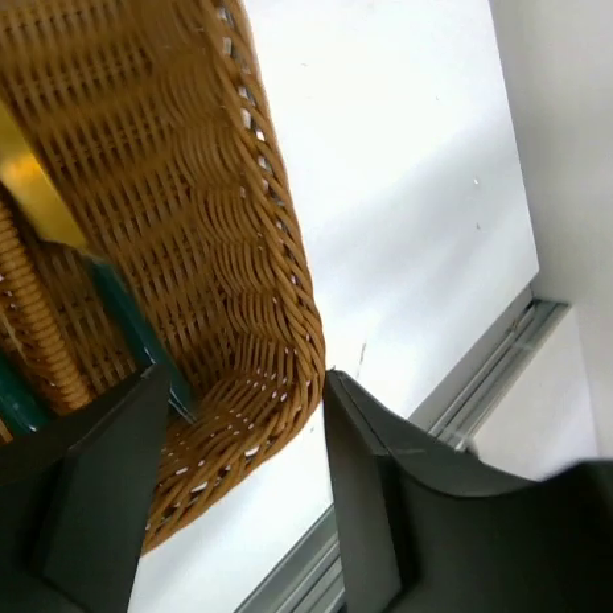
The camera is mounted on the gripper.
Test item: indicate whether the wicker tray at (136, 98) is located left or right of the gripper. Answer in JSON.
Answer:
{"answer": "left"}
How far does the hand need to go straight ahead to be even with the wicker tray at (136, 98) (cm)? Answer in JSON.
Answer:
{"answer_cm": 12.8}
